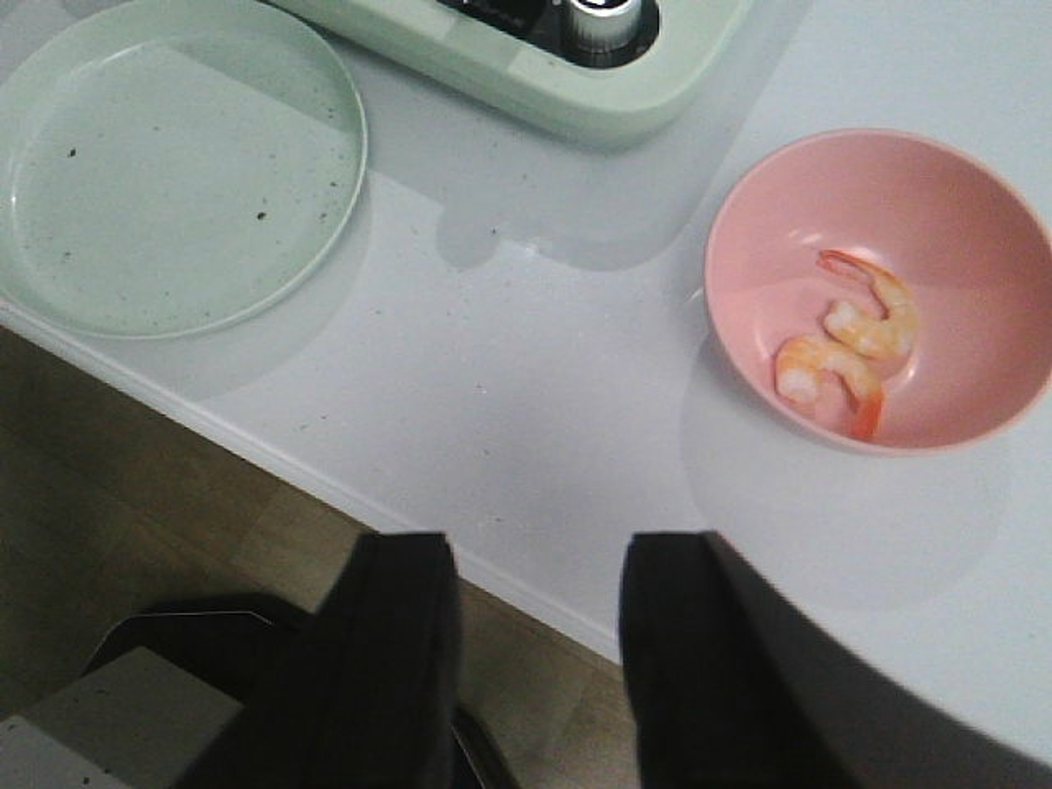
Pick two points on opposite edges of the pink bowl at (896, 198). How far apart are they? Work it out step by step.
Actual size ~ 12.8 cm
Edge pixels: (878, 130), (878, 451)
Size in pixels = 451 - 130 = 321 px
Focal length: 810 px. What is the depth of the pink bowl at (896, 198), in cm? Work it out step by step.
Distance = focal length * actual size / size in pixels = 810 * 12.8 / 321 = 32.3 cm
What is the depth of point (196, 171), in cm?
38.9
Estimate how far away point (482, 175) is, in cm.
39.1
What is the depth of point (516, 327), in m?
0.368
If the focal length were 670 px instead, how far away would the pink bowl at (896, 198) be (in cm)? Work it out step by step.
Distance = focal length * actual size / size in pixels = 670 * 12.8 / 321 = 26.7 cm
